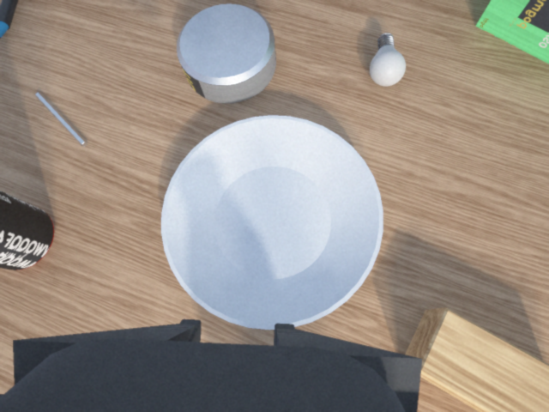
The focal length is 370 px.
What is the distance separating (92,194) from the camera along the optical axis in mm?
318

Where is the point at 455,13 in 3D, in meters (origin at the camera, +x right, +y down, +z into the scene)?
(0.173, -0.184, 0.356)

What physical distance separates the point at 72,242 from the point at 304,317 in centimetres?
19.8

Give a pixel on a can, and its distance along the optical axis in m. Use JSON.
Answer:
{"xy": [227, 53], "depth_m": 0.313}

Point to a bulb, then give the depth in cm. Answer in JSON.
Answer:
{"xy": [387, 62], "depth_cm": 30.9}

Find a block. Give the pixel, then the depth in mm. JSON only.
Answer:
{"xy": [479, 365], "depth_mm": 225}

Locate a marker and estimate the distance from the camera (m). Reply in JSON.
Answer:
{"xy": [7, 15], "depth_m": 0.372}

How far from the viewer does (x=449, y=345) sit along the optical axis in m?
0.229

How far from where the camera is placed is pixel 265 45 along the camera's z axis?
313mm

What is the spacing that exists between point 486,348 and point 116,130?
33.1cm

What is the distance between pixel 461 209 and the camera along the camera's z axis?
29.7 cm

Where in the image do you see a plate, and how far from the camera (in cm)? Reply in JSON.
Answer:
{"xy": [272, 221], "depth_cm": 29.8}

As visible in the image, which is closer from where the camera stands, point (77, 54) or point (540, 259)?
point (540, 259)

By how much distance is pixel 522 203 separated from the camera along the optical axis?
0.971 ft

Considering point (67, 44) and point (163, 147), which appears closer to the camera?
point (163, 147)

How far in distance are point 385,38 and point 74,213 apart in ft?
1.005

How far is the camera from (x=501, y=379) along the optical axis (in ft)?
0.727

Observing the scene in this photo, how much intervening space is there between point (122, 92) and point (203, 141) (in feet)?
0.366

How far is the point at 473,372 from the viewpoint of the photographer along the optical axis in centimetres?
22.3

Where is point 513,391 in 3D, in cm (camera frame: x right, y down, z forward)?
(14.0, 10.9, 21.9)

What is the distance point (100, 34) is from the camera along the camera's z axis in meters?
0.370

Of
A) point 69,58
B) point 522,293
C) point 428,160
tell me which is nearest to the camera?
point 522,293
